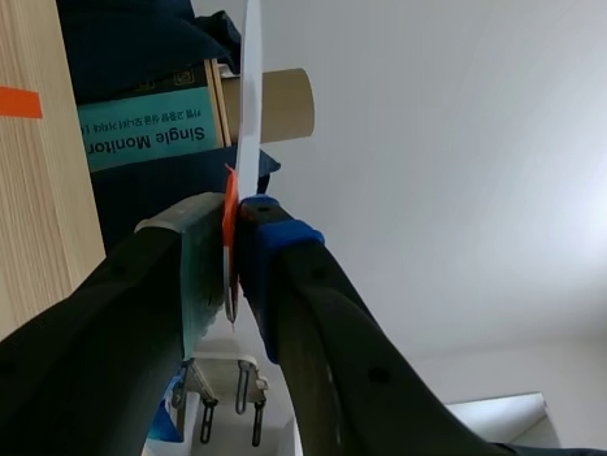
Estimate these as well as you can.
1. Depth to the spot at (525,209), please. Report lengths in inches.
approximately 61 in
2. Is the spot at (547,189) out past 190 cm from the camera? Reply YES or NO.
NO
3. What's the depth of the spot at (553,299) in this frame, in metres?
approximately 2.05 m
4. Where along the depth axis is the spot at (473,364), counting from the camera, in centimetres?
approximately 249 cm
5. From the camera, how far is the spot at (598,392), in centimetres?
approximately 234 cm
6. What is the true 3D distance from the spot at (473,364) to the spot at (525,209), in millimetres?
approximately 1184 mm
